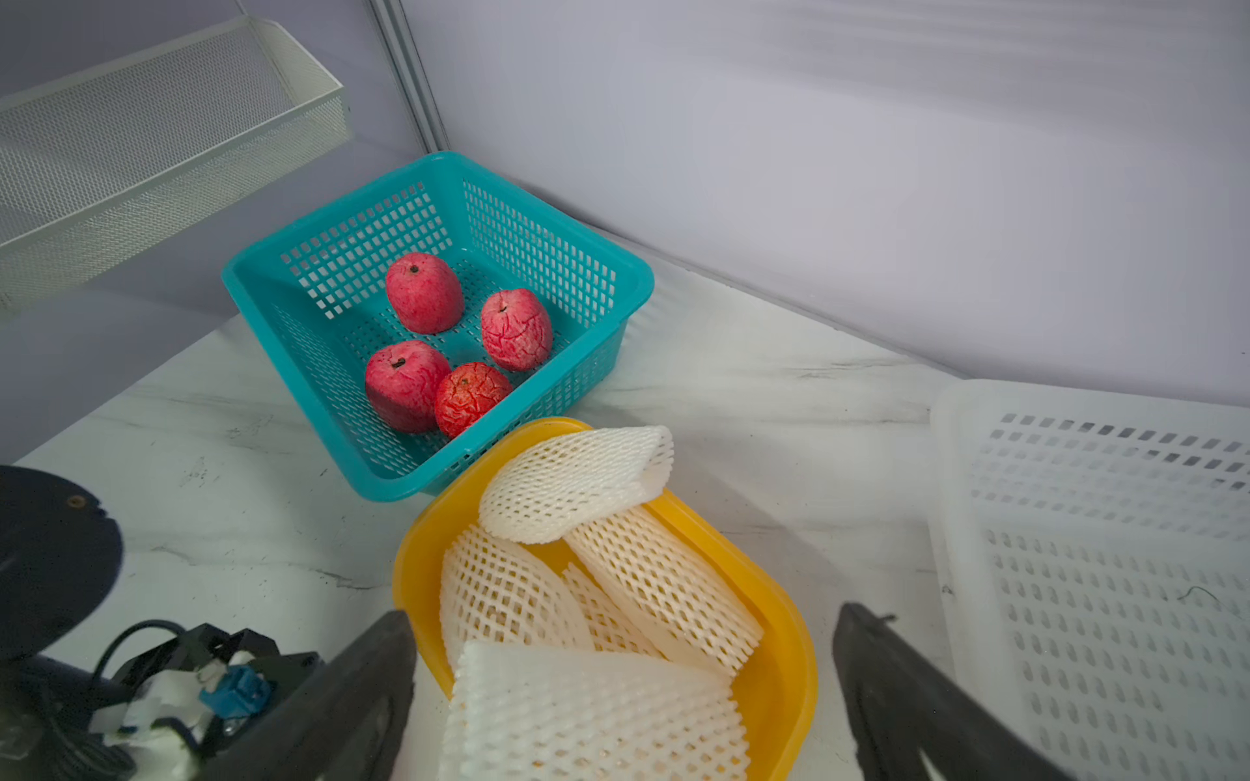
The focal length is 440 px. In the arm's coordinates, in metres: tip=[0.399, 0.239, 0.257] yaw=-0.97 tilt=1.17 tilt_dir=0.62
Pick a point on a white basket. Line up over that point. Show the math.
White basket: pixel (1083, 575)
Going straight down, the gripper lands at: (635, 708)
Offset right in the picture ≈ 0.307 m
Offset up in the picture ≈ 0.080 m
Picture right, in the arm's axes = (cos(yaw), sin(yaw)) = (cos(-0.97), sin(-0.97)) = (0.565, -0.825)
Picture up, in the arm's axes = (-sin(yaw), cos(yaw)) = (0.825, 0.565)
Move = offset right * picture right + offset up * picture up = 0.307 * (0.565, -0.825) + 0.080 * (0.825, 0.565) = (0.239, -0.208) m
New position = tip + move = (0.399, 0.239) + (0.239, -0.208) = (0.638, 0.031) m
Distance to move = sqrt(0.239^2 + (-0.208)^2) = 0.317 m
Already lined up (within 0.02 m)? 0.317 >= 0.02, so no
